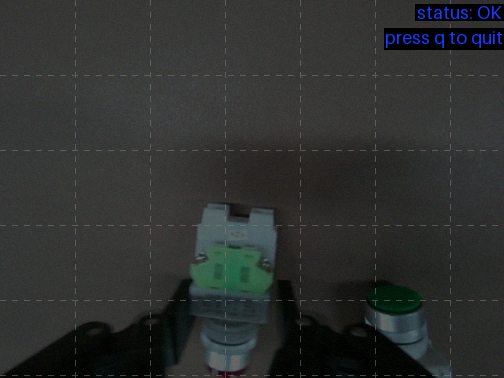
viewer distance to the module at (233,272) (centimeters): 14.0
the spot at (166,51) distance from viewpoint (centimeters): 14.6
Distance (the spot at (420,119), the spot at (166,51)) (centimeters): 12.6
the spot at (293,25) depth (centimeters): 14.1
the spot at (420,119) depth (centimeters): 14.4
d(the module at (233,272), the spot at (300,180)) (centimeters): 5.5
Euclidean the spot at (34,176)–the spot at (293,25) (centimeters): 15.4
